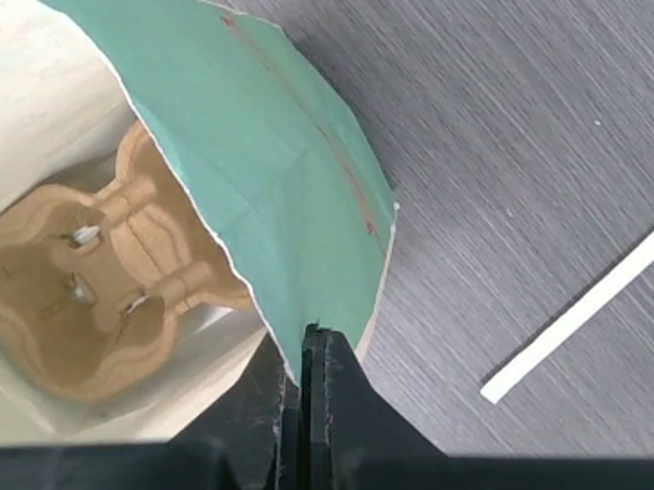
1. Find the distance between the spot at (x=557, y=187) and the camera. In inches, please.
About 14.8 in.
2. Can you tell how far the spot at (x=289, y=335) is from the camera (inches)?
I'd estimate 4.9 in.
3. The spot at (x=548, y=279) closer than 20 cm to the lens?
no
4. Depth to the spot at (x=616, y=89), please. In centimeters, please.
36.4 cm, roughly.
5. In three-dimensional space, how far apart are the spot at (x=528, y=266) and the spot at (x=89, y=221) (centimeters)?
Roughly 22.7 cm in a straight line.
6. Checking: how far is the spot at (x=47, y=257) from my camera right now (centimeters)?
Estimated at 31.9 cm.
